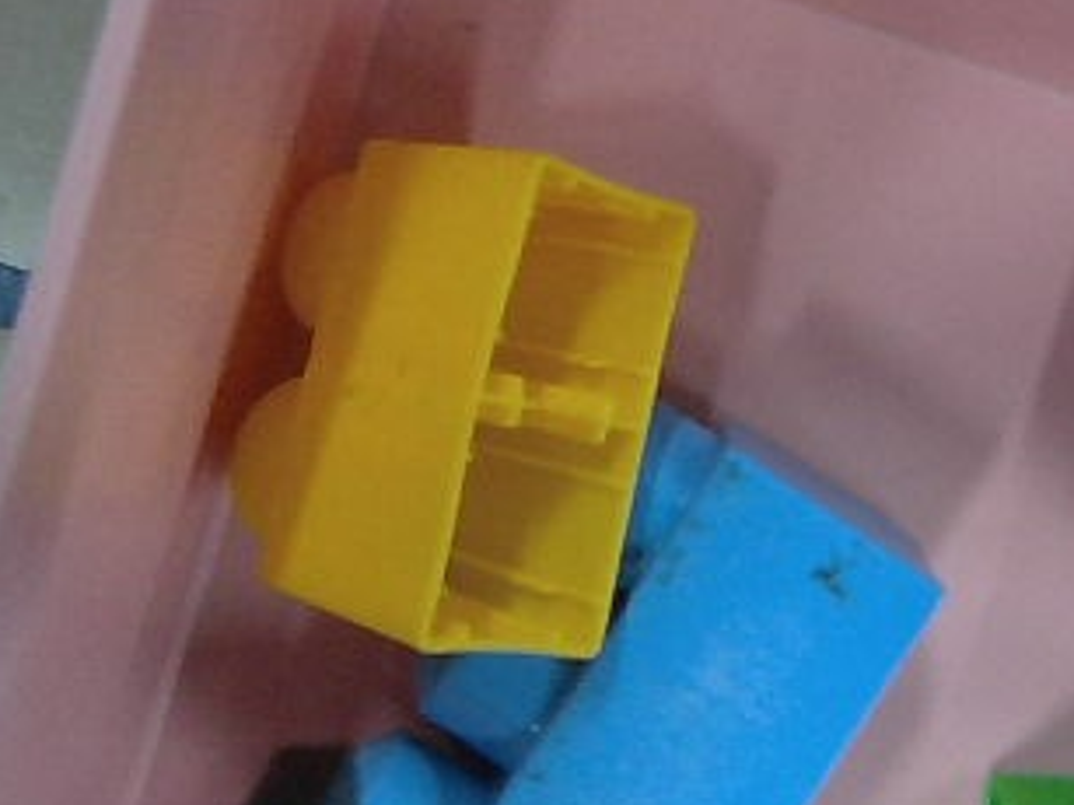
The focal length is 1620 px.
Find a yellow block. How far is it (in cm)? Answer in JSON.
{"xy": [432, 488], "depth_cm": 20.6}
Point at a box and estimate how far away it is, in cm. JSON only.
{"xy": [1023, 131], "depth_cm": 26.7}
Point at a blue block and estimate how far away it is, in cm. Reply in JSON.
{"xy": [760, 638], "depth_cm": 23.5}
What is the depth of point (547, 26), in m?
0.260
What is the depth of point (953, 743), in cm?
27.5
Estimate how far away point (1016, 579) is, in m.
0.274
